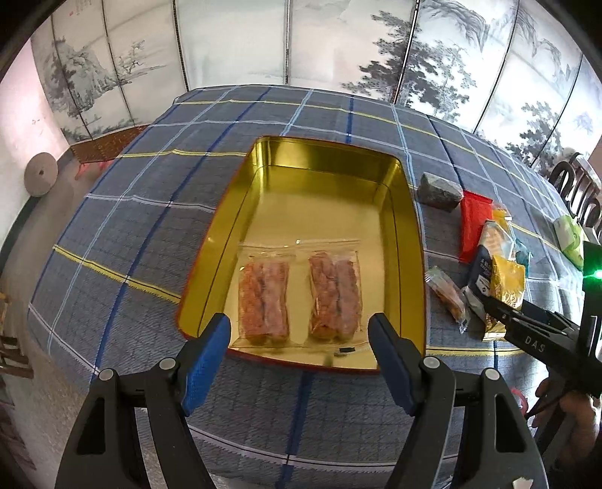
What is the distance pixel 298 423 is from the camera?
0.475ft

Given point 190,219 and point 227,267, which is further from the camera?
point 190,219

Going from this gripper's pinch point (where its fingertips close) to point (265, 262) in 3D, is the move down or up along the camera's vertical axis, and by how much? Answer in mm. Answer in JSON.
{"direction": "up", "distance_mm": 29}

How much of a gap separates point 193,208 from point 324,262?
0.555 ft

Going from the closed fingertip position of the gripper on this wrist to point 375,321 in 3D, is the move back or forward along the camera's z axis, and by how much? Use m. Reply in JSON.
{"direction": "back", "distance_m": 0.030}

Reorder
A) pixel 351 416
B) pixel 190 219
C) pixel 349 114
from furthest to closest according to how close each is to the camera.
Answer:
pixel 349 114, pixel 190 219, pixel 351 416

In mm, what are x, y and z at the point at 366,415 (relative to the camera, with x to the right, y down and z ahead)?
(54, 130, 149)

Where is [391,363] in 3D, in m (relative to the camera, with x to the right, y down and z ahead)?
(0.036, 0.043, 0.080)

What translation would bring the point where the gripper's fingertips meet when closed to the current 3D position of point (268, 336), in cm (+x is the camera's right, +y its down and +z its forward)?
(-2.4, 2.6, 3.6)

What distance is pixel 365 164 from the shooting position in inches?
10.38

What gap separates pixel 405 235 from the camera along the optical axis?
0.214 meters

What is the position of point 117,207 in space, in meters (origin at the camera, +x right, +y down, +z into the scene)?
(-0.263, -0.070, 0.253)

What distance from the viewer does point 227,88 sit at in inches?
19.01

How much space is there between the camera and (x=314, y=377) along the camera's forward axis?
0.168 meters

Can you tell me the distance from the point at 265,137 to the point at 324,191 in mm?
98

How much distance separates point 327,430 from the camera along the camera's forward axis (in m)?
0.142

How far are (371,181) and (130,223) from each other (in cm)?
31.9

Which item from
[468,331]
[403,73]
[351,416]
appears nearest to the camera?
[351,416]

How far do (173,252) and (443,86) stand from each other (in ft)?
3.803

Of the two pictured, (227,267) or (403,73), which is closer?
(227,267)

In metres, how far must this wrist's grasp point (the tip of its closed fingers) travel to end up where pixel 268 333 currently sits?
0.047

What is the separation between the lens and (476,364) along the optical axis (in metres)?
0.167

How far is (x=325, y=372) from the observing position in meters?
0.170

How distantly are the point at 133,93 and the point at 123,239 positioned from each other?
1.301 meters

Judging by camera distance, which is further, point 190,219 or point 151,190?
point 151,190

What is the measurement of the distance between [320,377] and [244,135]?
35.9cm

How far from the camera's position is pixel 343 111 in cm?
40.7
